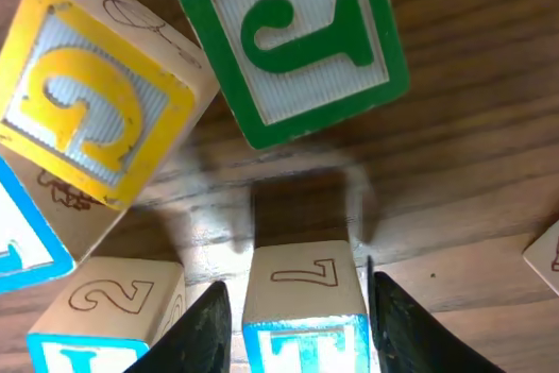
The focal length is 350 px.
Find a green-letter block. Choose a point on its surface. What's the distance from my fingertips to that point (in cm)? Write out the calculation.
Where the fingertips would meet: pixel (290, 306), depth ~ 9.5 cm
Green-letter block: pixel (302, 45), depth ~ 5.2 cm
Ahead = object depth - fingertip depth = 5.2 - 9.5 = -4.3 cm
Right of the fingertips ~ 0.2 cm
Down from the fingertips ~ -5.5 cm
Total distance = sqrt(ahead**2 + right**2 + down**2) = sqrt((-4.3)**2 + 0.2**2 + (-5.5)**2) = 7.0 cm
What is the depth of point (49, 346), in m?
0.083
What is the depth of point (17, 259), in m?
0.072
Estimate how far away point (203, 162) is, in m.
0.093
